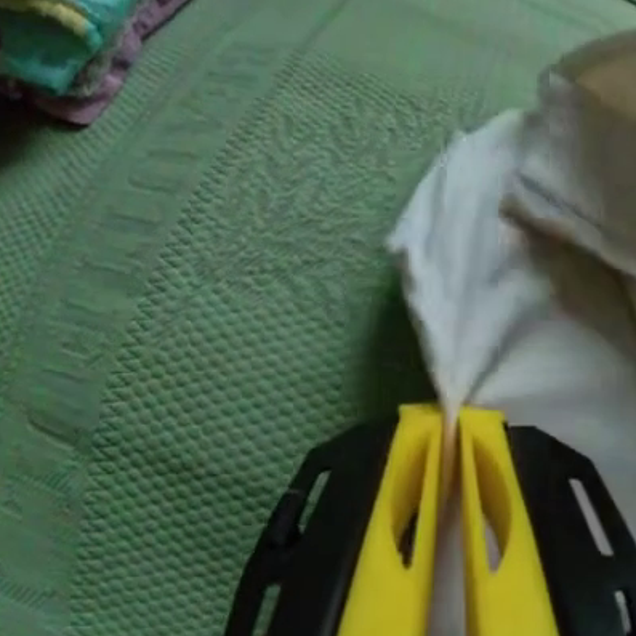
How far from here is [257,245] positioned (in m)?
0.247

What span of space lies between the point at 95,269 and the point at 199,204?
0.220ft

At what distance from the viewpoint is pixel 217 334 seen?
0.225 meters

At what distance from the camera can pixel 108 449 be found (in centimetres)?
20.7

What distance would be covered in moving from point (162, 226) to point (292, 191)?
0.243 ft

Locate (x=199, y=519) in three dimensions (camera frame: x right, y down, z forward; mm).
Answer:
(-58, 87, 192)

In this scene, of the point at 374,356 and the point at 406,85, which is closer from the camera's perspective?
the point at 374,356

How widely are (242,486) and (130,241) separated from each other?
0.149 m

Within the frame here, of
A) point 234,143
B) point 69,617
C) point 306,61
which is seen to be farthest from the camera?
point 306,61

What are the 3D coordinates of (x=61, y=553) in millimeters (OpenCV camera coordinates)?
(-135, 102, 190)

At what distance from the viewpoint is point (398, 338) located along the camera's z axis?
219 millimetres

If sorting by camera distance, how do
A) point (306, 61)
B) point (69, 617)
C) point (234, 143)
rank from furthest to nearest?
1. point (306, 61)
2. point (234, 143)
3. point (69, 617)

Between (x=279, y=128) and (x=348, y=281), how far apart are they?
122mm

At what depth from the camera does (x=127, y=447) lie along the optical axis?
0.206 metres

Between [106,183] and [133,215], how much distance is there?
39mm

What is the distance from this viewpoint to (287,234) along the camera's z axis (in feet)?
0.816

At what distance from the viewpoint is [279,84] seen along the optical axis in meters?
0.309

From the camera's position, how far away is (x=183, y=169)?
274 mm

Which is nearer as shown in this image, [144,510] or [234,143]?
[144,510]

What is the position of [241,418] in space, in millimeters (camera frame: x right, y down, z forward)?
(-36, 44, 206)

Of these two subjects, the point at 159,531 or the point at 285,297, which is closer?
the point at 159,531

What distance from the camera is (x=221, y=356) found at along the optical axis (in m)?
0.219
